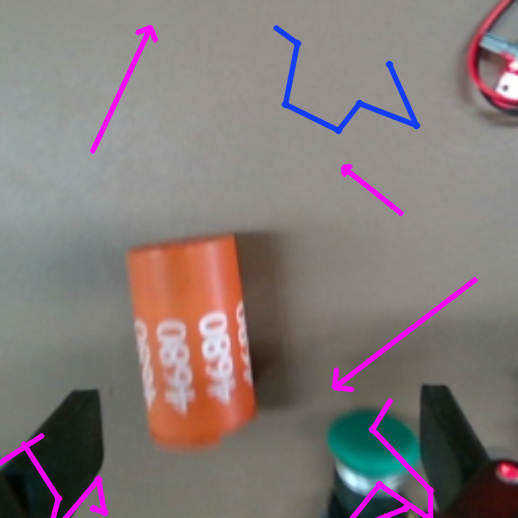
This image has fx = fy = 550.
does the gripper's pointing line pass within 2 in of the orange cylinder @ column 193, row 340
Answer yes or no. Yes.
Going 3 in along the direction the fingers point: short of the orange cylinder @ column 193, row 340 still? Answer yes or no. No.
